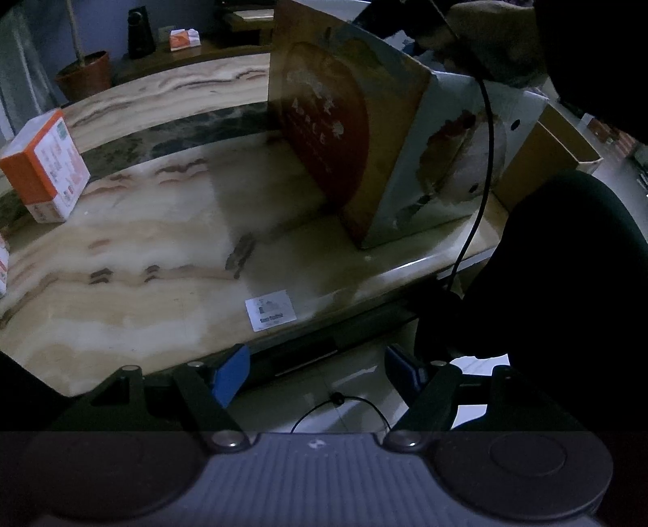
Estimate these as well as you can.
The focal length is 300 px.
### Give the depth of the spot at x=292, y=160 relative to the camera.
0.41 metres

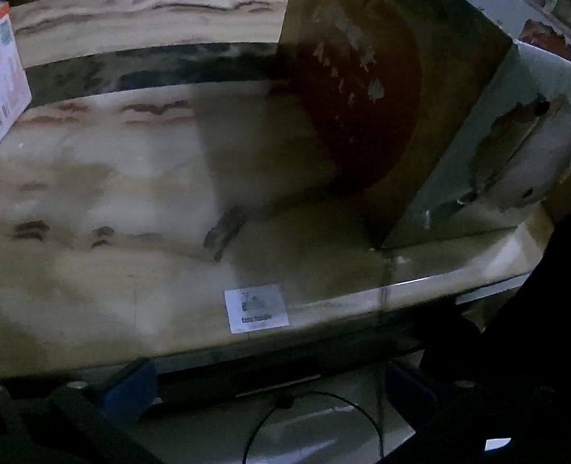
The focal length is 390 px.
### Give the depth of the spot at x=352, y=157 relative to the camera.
0.36 metres

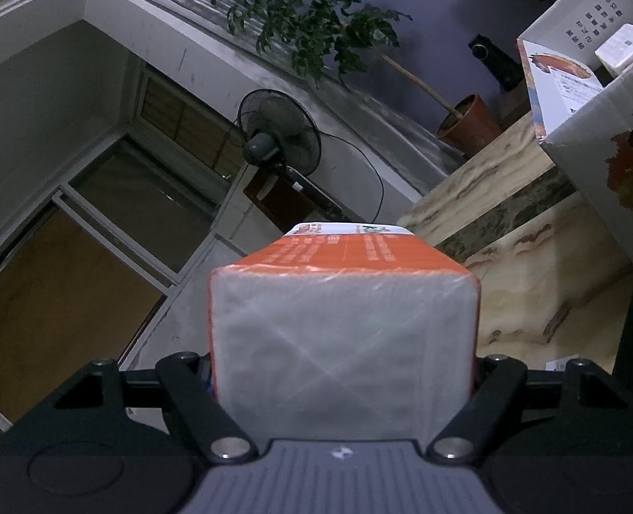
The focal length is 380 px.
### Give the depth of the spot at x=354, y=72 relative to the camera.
1.69 metres

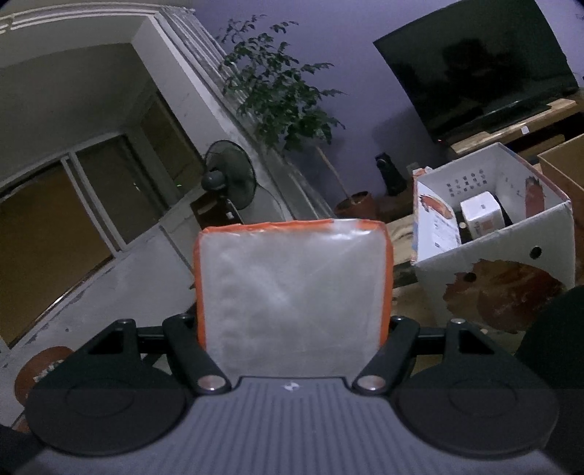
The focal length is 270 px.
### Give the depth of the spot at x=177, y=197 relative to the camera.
3.06 metres

